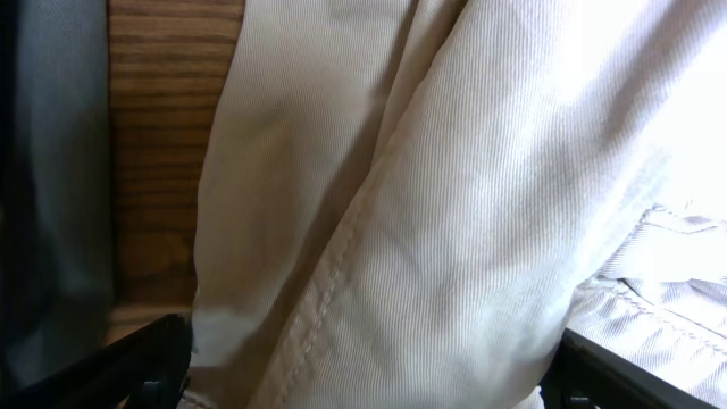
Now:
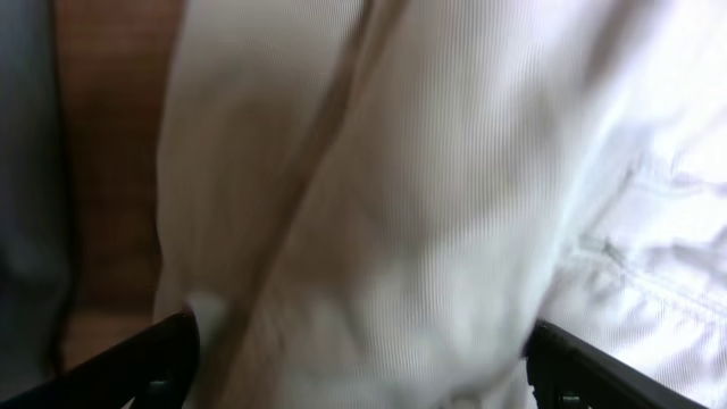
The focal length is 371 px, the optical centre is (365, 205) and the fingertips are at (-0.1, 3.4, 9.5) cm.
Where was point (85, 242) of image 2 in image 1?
[127, 265]
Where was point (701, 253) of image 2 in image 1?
[717, 293]
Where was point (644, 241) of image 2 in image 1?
[659, 274]
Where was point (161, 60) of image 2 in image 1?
[203, 98]
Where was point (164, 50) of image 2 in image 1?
[205, 88]
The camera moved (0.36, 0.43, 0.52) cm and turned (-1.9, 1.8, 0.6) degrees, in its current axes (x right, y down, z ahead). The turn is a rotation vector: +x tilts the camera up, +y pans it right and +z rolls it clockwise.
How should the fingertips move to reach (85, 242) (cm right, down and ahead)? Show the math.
Match in image 1: (127, 265)
Lens distortion: small
Corrected for the turn = (127, 265) rotated by (1.9, -1.8, -0.6) degrees = (112, 256)
Shift in x = 112 - 85 = 27 px
Pixels from centre = 112 - 365 = -253 px
Depth = (focal length × move right - pixels from centre × move ahead) / shift = (371 × 0.36 - (-253) × 0.52) / 27 = (133.56 - (-131.56)) / 27 = 265.12 / 27 = 9.8 cm
Right of the camera = (x - centre x) × depth / focal length = (85 - 365) × 9.8 / 371 = -7.4 cm
Down from the camera = (y - centre y) × depth / focal length = (242 - 205) × 9.8 / 371 = 1.0 cm
From the fingertips = (right, down, depth) - fingertips = (-7.4, 1.0, 9.8) - (-0.1, 3.4, 9.5) = (-7.3, -2.4, 0.3) cm
Between the fingers? no
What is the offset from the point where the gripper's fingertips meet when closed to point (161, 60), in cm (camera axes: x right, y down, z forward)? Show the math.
Match in image 1: (203, 98)
Lens distortion: small
Corrected for the turn = (203, 98) rotated by (1.9, -1.8, -0.6) degrees = (186, 85)
Shift in x = 186 - 161 = 25 px
Pixels from centre = 186 - 365 = -179 px
Depth = (focal length × move right - pixels from centre × move ahead) / shift = (371 × 0.36 - (-179) × 0.52) / 25 = (133.56 - (-93.08)) / 25 = 226.64 / 25 = 9.1 cm
Right of the camera = (x - centre x) × depth / focal length = (161 - 365) × 9.1 / 371 = -5.0 cm
Down from the camera = (y - centre y) × depth / focal length = (60 - 205) × 9.1 / 371 = -3.6 cm
From the fingertips = (right, down, depth) - fingertips = (-5.0, -3.6, 9.1) - (-0.1, 3.4, 9.5) = (-4.9, -7.0, -0.4) cm
Between the fingers? no
